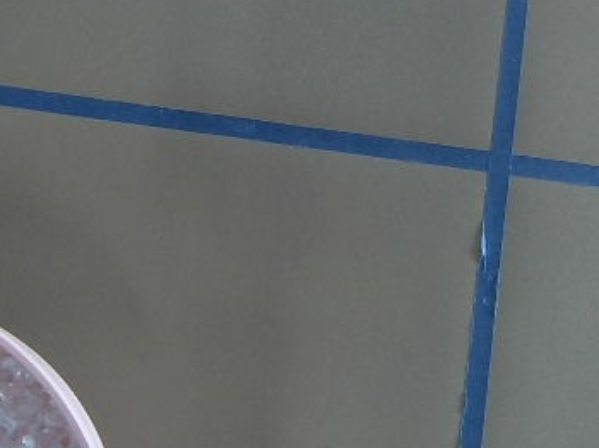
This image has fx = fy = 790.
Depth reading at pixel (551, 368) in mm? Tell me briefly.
369mm, roughly.
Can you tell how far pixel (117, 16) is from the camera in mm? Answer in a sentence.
I'd say 381mm.
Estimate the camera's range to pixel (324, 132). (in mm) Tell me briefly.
Roughly 377mm.
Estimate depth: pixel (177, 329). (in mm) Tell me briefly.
Close to 369mm.
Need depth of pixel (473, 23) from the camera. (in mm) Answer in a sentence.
It's about 381mm away.
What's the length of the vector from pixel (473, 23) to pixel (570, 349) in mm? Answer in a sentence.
The distance is about 159mm.
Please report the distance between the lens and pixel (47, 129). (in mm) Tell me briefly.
377mm from the camera.
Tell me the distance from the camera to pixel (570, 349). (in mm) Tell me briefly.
Approximately 369mm.
